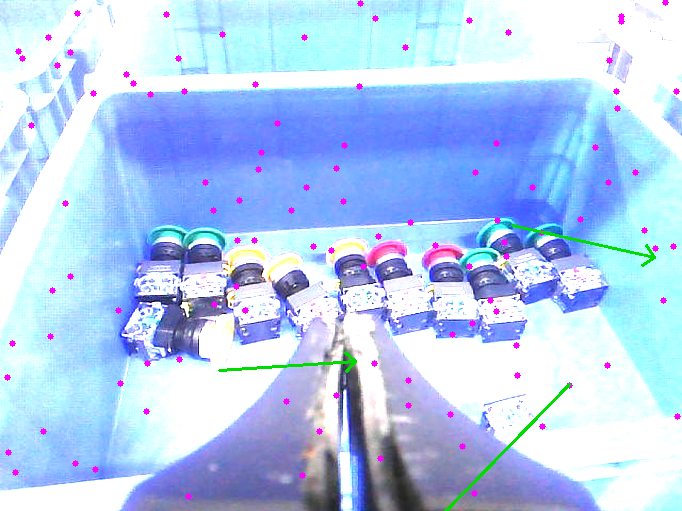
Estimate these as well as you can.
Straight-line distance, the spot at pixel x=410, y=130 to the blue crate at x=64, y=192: 28cm.
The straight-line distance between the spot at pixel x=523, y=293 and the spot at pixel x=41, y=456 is 37cm.
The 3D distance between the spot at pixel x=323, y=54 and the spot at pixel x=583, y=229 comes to 42cm.
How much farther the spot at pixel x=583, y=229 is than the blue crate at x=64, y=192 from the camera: 16cm.
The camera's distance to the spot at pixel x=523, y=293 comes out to 45cm.
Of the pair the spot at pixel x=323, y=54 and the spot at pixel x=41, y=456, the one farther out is the spot at pixel x=323, y=54.
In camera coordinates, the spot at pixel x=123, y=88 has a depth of 40cm.
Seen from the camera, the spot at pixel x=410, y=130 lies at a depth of 46cm.
